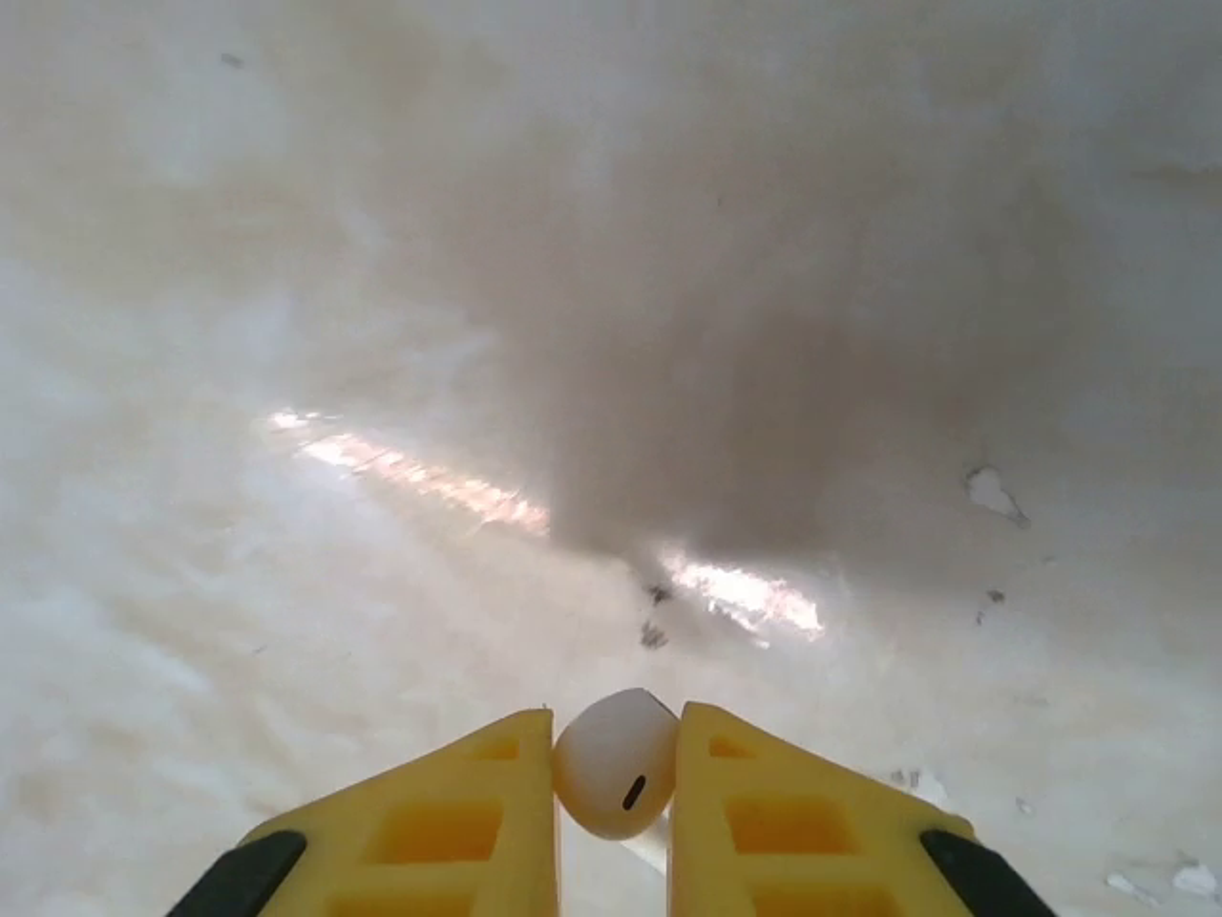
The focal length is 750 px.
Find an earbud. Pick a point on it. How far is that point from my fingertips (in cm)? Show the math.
Where the fingertips would meet: pixel (616, 750), depth ≈ 9.3 cm
Earbud: pixel (613, 755), depth ≈ 8.0 cm
Ahead = object depth − fingertip depth = 8.0 − 9.3 = -1.3 cm
Right of the fingertips ≈ 0.0 cm
Down from the fingertips ≈ -0.5 cm
Distance = √(ahead² + right² + down²) = √((-1.3)² + 0.0² + (-0.5)²) = 1.4 cm
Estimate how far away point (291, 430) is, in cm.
11.7
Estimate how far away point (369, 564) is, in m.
0.12
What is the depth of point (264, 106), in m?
0.10
